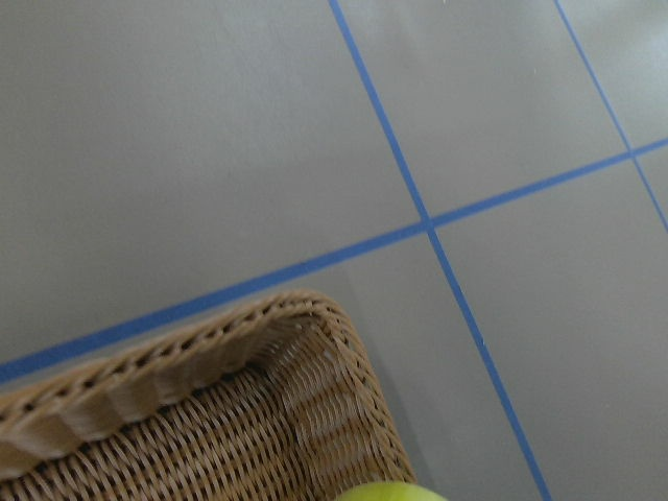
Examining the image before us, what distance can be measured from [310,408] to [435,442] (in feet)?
0.439

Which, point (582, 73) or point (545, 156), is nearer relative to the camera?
point (545, 156)

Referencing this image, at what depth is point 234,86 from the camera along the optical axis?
38.2 centimetres

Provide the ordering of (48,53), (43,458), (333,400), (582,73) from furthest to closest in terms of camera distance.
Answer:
(582,73) > (48,53) > (333,400) > (43,458)

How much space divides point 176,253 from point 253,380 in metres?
0.099

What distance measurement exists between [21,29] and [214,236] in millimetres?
183

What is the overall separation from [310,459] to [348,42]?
36.3cm

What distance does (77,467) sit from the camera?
24.9 cm

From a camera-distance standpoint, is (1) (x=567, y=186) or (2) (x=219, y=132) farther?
(1) (x=567, y=186)

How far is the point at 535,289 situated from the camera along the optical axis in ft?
1.593

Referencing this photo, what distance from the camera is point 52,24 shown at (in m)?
0.326

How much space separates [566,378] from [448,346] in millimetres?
147

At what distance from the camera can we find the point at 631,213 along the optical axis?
61.5 cm

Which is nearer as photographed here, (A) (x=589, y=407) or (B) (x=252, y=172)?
(B) (x=252, y=172)

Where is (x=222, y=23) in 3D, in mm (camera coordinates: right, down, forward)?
(-90, -186, 393)

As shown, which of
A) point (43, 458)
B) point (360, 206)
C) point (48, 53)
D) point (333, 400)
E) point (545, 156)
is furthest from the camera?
point (545, 156)

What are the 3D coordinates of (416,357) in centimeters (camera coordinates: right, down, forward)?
(6.7, 8.5, 39.3)

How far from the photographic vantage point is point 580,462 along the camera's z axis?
44.7cm

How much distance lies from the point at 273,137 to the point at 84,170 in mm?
142

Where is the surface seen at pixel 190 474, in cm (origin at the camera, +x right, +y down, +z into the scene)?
(-8.0, 12.4, 27.1)

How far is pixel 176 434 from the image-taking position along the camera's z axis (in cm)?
27.5

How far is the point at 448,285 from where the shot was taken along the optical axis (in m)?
0.431

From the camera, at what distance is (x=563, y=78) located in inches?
24.67
